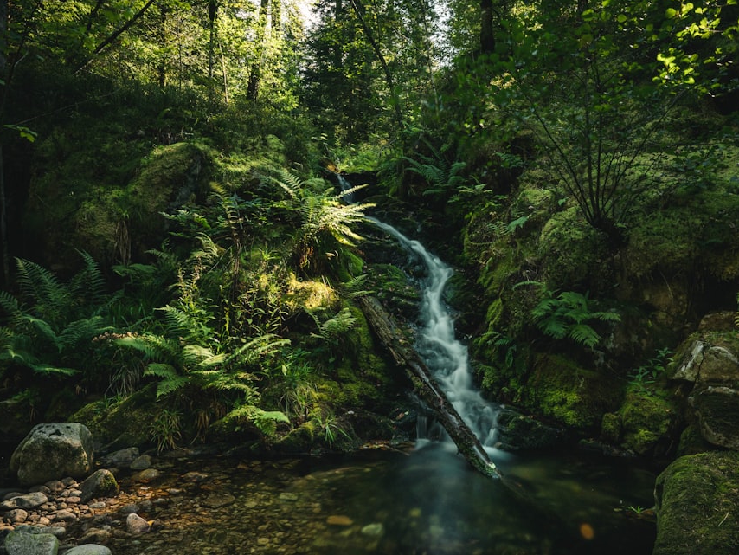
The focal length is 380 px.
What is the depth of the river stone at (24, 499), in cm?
293.8
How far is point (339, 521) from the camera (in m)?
3.156
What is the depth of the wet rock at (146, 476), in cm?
351.2
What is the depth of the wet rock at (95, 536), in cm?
264.5
